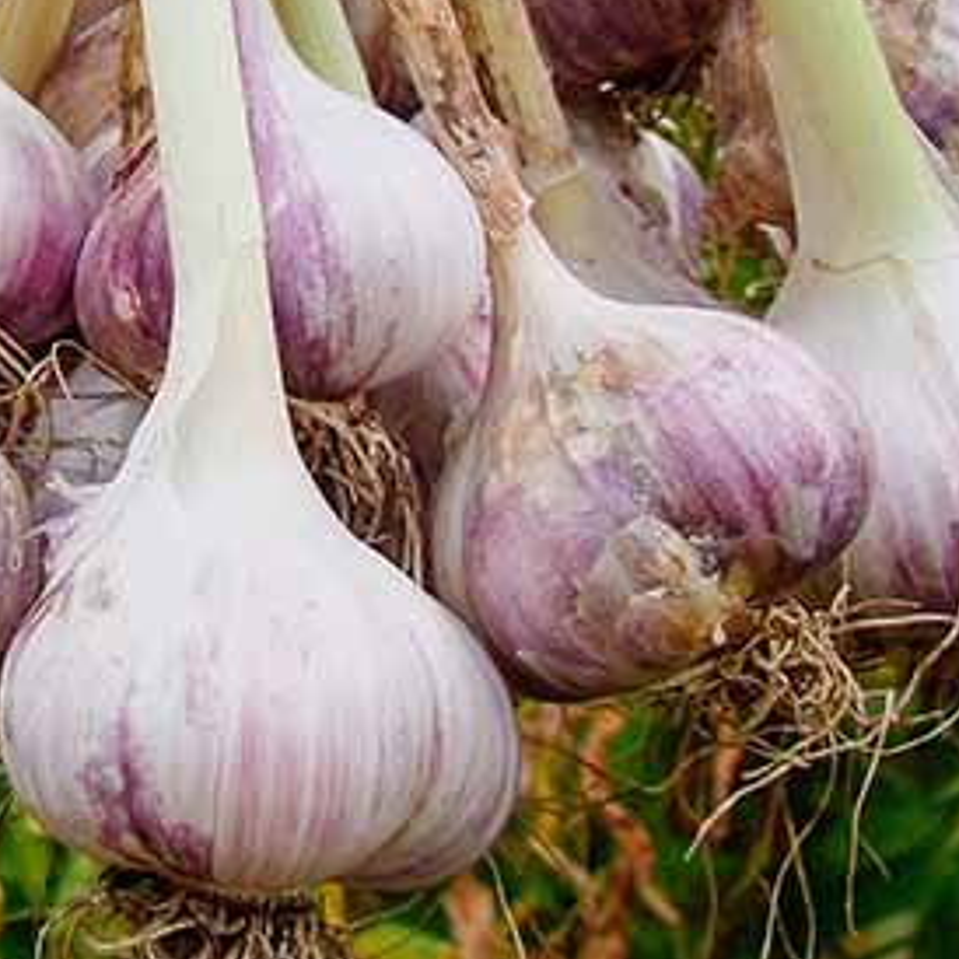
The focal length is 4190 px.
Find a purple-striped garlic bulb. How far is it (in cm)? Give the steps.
Pixel: (320, 225)
Opposite edges: (113, 187), (481, 264)
Size in pixels = √((481 - 113)² + (264 - 187)²) = 376 px
Actual size ≈ 4.6 cm
Distance from the camera = focal length × actual size / size in pixels = 4190 × 4.6 / 376 = 51.3 cm
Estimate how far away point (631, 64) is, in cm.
59.0
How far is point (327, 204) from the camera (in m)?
0.51
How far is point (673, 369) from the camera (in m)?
0.51
